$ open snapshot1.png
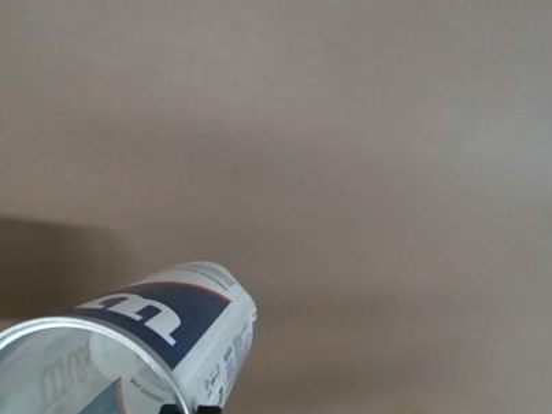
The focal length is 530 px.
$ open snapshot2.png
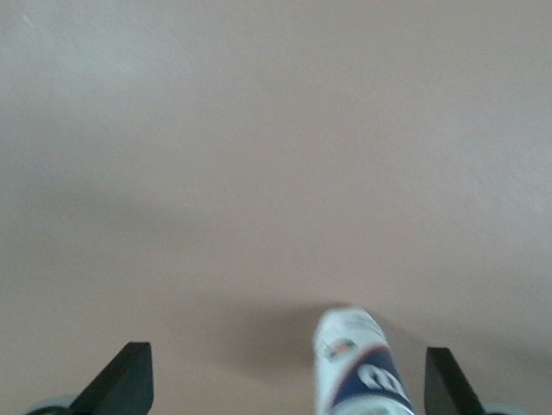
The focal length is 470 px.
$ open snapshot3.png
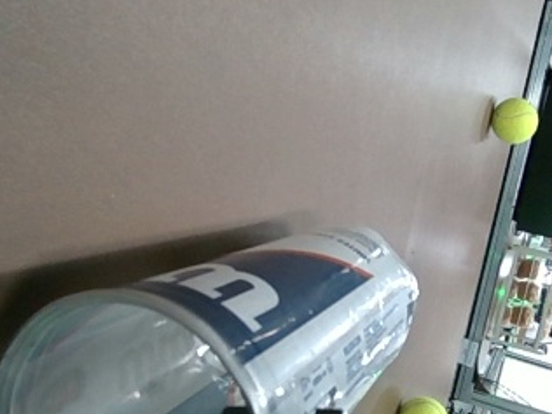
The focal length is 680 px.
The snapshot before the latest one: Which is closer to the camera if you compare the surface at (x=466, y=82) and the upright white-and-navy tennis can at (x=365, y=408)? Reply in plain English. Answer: Of the surface at (x=466, y=82) and the upright white-and-navy tennis can at (x=365, y=408), the camera is closer to the upright white-and-navy tennis can at (x=365, y=408).
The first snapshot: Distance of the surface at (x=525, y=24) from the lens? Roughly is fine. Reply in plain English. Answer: The camera sees the surface at (x=525, y=24) at a depth of 62 centimetres.
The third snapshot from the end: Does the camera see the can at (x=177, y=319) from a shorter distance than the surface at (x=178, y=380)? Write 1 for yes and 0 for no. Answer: 0
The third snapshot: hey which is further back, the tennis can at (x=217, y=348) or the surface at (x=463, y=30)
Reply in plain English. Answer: Of the tennis can at (x=217, y=348) and the surface at (x=463, y=30), the camera is farther from the surface at (x=463, y=30).
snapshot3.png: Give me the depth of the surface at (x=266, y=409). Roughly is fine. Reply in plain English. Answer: The depth at the surface at (x=266, y=409) is 15 centimetres.
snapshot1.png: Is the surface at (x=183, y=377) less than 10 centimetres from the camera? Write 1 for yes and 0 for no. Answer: 0
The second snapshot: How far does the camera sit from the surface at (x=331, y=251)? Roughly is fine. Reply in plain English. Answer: The camera sees the surface at (x=331, y=251) at a depth of 51 centimetres.
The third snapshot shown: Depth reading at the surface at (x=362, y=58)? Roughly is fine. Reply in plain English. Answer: The surface at (x=362, y=58) is at a depth of 39 centimetres.
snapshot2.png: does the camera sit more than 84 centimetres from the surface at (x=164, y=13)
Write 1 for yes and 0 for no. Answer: 0
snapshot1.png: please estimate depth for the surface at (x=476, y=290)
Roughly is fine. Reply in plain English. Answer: In camera coordinates, the surface at (x=476, y=290) has a depth of 72 centimetres.
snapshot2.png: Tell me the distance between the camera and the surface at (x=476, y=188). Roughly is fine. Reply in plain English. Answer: The camera's distance to the surface at (x=476, y=188) comes out to 49 centimetres.
